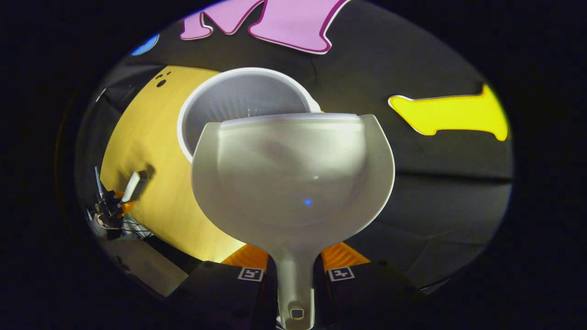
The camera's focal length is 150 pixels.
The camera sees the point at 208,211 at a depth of 11.5 centimeters.
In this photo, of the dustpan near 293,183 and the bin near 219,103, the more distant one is the bin.
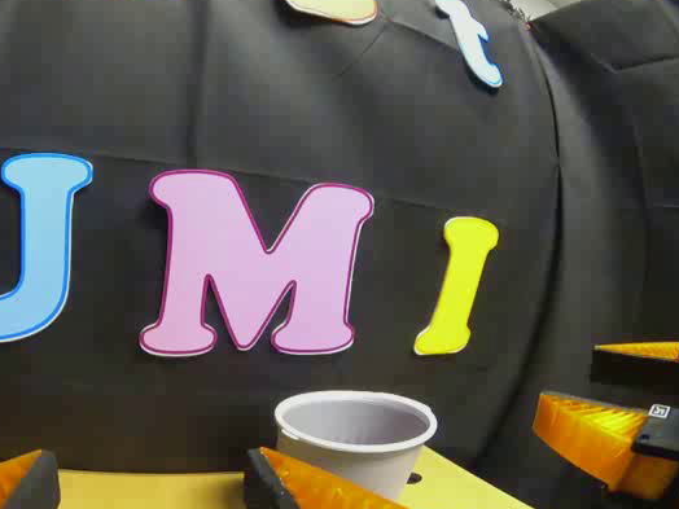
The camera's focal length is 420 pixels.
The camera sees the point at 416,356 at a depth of 77.2 centimeters.
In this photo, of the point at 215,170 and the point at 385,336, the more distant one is the point at 385,336.
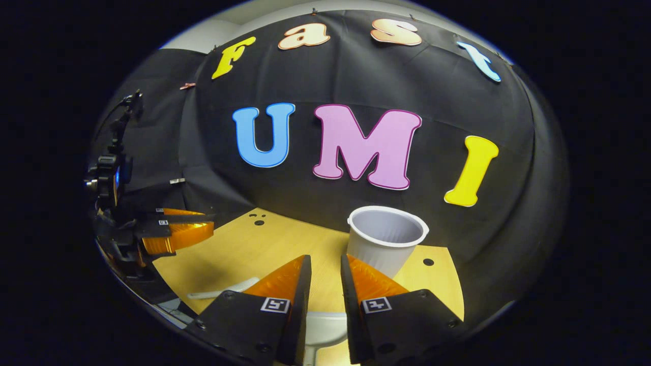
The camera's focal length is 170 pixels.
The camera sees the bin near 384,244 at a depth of 33.3 centimeters.
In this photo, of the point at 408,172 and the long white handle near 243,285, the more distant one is the point at 408,172.
